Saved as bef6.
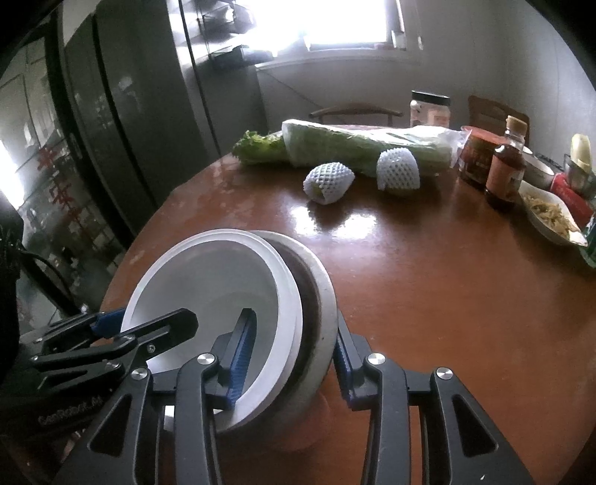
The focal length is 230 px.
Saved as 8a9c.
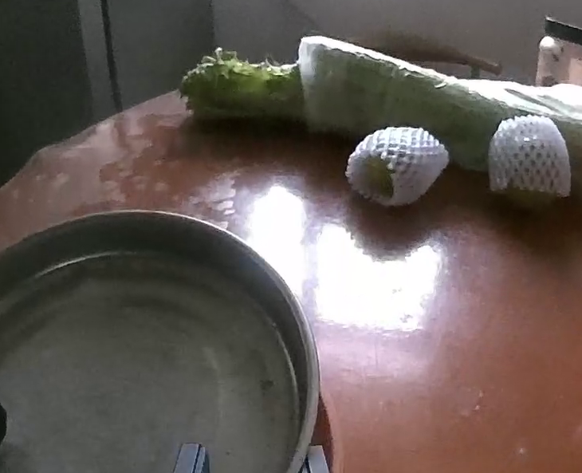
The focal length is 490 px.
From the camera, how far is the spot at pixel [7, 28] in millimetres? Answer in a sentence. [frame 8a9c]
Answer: The depth is 760 millimetres.
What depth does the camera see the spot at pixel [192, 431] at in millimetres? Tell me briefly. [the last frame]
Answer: Roughly 131 millimetres from the viewpoint.
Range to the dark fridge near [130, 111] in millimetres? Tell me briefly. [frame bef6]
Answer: Estimated at 664 millimetres.
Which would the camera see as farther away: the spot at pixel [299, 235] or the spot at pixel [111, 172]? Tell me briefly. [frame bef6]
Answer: Looks like the spot at pixel [111, 172].
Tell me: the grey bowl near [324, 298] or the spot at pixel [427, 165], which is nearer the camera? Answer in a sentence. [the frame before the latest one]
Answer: The grey bowl near [324, 298] is in front.
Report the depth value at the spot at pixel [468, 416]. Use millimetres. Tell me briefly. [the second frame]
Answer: Estimated at 182 millimetres.
